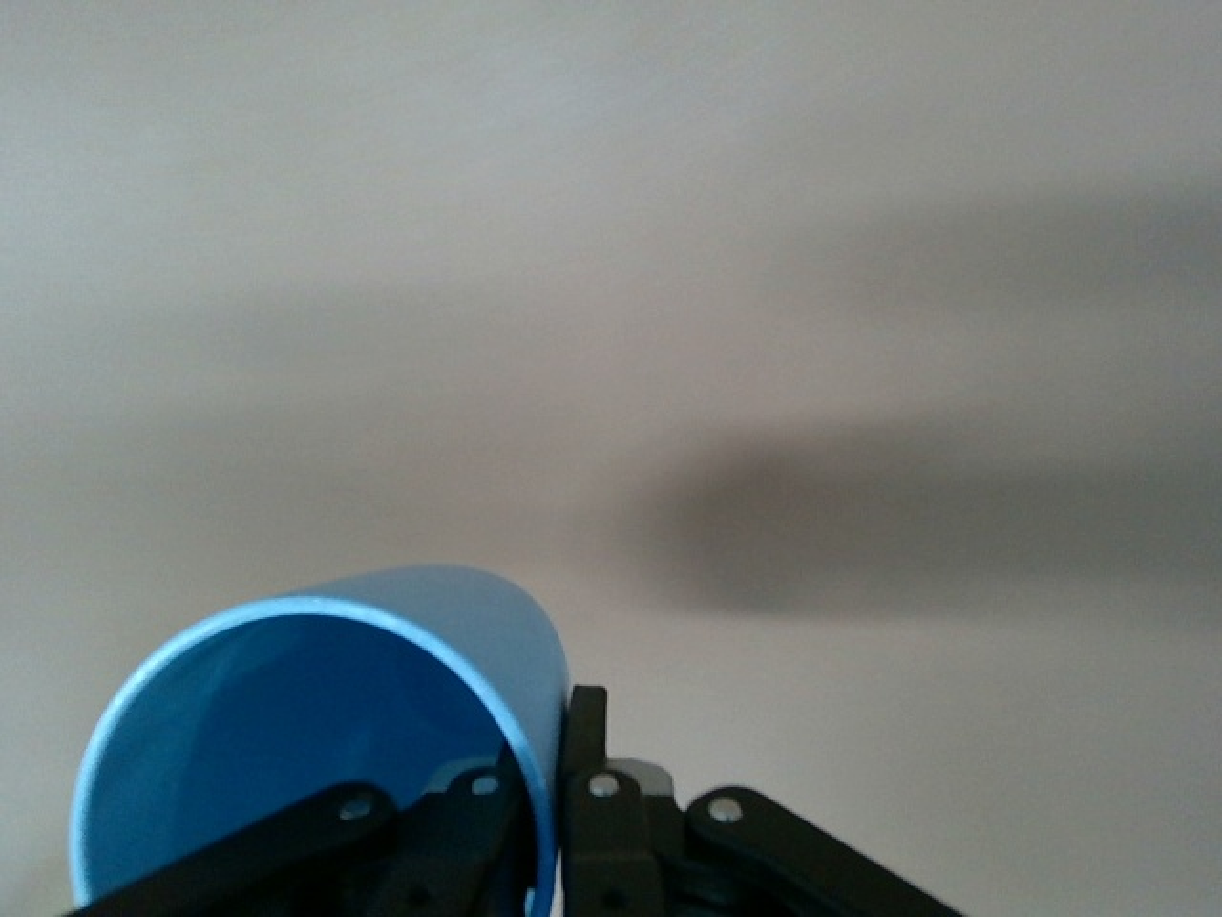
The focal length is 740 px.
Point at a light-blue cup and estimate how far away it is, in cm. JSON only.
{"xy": [392, 679], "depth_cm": 19.5}
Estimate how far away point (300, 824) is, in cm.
10.6
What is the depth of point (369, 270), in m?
0.29
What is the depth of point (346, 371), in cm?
31.3
